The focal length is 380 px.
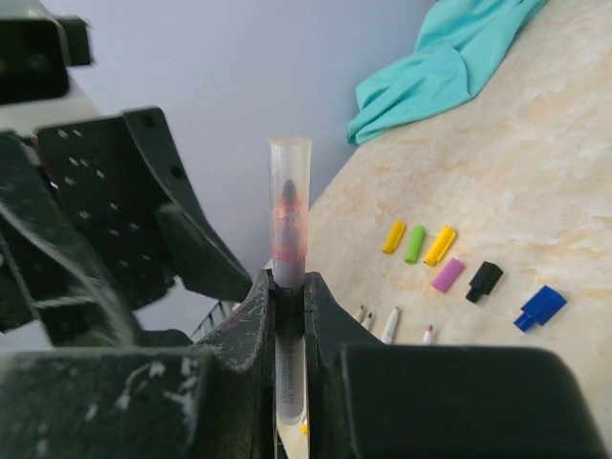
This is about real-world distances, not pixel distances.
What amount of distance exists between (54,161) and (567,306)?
0.305 m

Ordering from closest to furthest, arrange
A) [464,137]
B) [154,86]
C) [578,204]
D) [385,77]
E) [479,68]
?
[578,204] → [464,137] → [479,68] → [154,86] → [385,77]

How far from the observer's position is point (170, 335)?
0.398 meters

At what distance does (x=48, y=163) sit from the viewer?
173 mm

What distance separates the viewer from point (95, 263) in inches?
5.62

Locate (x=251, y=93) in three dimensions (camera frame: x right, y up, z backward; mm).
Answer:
(-97, 246, -661)

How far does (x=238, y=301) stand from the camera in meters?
0.164

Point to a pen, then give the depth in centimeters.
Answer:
(288,253), 12.2 centimeters

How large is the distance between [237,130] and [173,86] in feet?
0.411

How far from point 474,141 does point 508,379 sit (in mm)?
442

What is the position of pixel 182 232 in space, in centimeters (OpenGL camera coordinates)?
(-6.0, 0.0, -18.2)

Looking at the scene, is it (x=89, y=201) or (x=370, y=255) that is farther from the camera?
(x=370, y=255)

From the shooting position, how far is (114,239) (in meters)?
0.190

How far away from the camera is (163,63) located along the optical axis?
0.607 m

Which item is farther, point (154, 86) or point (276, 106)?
point (276, 106)

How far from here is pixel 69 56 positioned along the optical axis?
0.184 metres

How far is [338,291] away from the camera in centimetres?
44.5

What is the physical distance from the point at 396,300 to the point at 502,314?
0.353 ft
